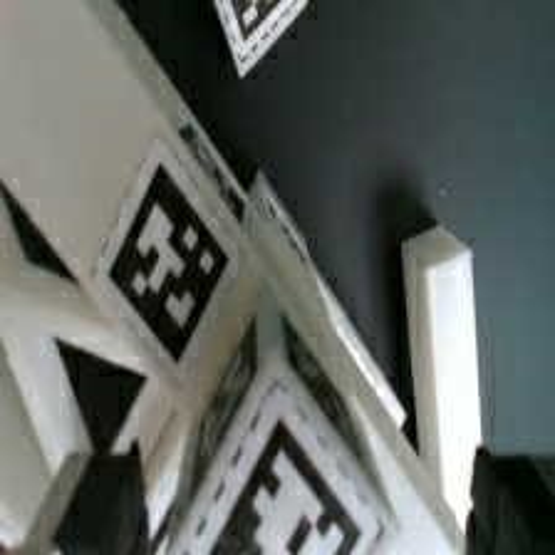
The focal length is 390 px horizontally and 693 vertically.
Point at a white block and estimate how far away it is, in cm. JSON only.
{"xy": [437, 266], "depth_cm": 17.3}
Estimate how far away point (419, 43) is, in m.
0.19
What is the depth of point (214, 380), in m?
0.10
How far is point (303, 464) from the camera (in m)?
0.07
